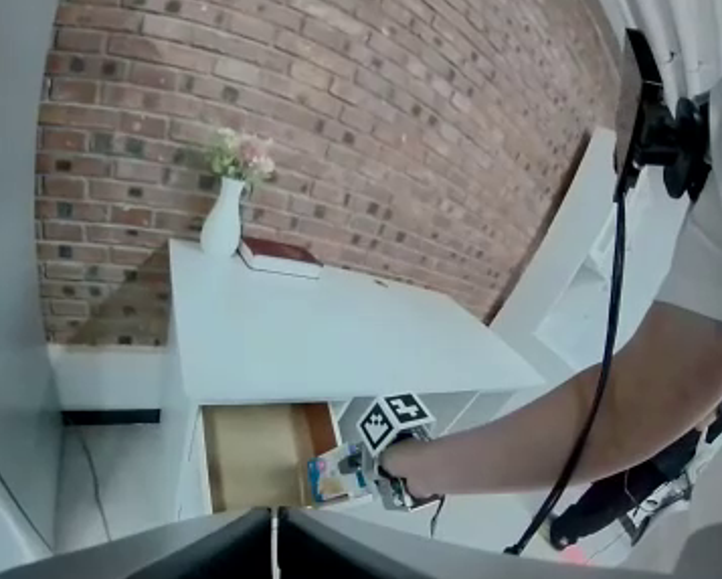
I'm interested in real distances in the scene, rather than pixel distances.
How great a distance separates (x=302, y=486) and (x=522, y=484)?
48.8 centimetres

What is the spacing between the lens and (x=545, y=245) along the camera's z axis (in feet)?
6.50

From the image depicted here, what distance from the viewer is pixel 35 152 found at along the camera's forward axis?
0.51 m

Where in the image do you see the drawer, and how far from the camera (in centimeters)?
(261, 454), 57.7 centimeters

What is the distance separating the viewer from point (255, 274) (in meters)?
0.84

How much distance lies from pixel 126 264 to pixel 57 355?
0.42m

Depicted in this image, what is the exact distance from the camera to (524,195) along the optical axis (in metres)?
1.77

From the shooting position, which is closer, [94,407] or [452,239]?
[94,407]

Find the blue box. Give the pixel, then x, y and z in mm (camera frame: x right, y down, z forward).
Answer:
(328,478), at (-50, 374, 533)

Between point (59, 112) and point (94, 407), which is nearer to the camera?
point (59, 112)

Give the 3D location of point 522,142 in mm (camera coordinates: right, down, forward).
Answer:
(849, -769, 1554)

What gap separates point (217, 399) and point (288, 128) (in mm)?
830

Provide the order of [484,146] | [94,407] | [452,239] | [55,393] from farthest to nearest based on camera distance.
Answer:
[452,239] > [484,146] > [94,407] > [55,393]

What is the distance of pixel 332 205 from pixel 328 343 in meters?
0.60

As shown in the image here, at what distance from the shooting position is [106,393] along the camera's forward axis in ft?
2.82

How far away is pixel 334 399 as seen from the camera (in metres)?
0.56

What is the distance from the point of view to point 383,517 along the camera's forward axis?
3.763 feet

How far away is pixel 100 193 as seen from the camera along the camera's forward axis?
65.8 centimetres

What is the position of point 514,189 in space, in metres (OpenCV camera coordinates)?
(0.848, -0.561, 1.694)
